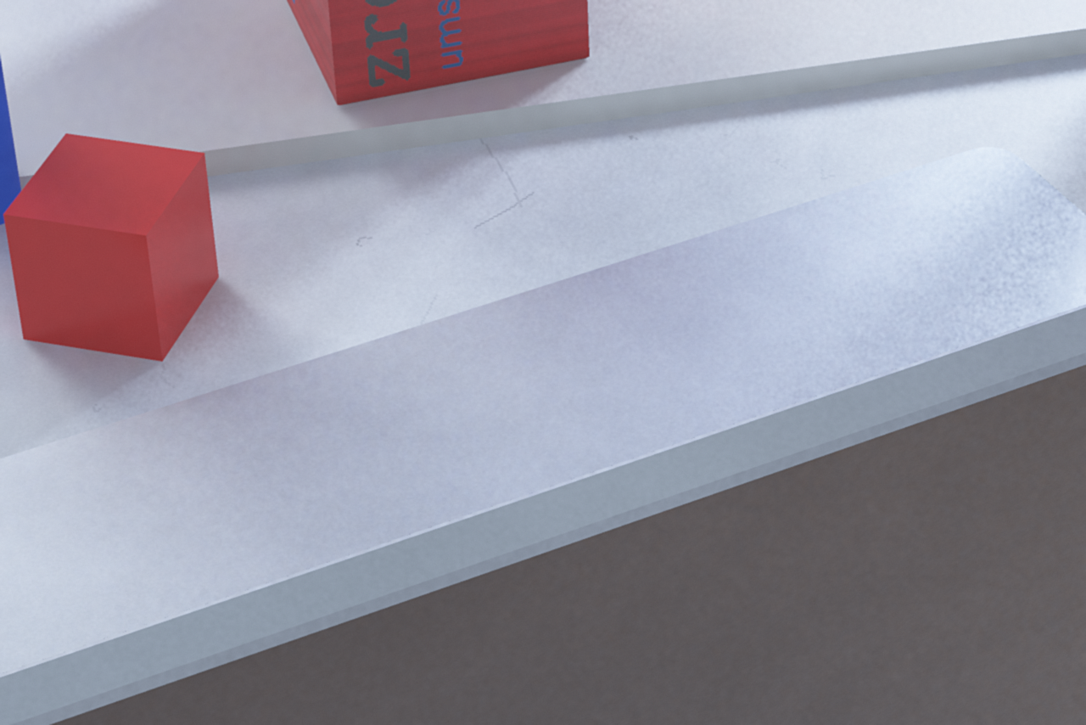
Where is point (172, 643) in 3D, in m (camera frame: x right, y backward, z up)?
(-0.041, -0.380, -0.031)

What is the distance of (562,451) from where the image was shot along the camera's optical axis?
2.423 ft

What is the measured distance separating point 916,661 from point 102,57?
468 mm

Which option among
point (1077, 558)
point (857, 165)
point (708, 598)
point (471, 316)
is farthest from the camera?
point (857, 165)

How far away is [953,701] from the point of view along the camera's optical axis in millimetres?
479

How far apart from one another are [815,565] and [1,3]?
52.8 centimetres

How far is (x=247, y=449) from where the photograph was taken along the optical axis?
74.3 cm

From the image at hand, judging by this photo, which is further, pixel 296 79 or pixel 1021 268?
pixel 296 79

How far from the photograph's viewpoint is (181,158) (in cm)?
79.5

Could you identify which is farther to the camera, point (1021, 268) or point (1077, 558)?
point (1021, 268)

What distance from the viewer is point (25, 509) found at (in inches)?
28.72

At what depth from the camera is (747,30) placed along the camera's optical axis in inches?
34.81

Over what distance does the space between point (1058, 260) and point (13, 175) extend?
251 mm

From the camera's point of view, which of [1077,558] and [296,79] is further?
[296,79]

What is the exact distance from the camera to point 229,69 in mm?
879

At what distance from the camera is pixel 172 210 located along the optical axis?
30.83 inches

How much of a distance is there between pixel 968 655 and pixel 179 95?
17.33 inches

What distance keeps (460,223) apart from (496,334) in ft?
0.212

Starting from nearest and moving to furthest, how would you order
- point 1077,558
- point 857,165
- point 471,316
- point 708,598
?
point 708,598
point 1077,558
point 471,316
point 857,165

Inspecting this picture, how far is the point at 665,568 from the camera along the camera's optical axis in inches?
16.12

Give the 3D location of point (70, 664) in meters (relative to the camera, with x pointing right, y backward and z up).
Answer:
(-0.051, -0.377, -0.033)

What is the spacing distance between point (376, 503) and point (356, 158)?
0.153 meters

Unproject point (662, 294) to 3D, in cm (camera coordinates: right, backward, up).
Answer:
(2.7, -78.4, 1.5)
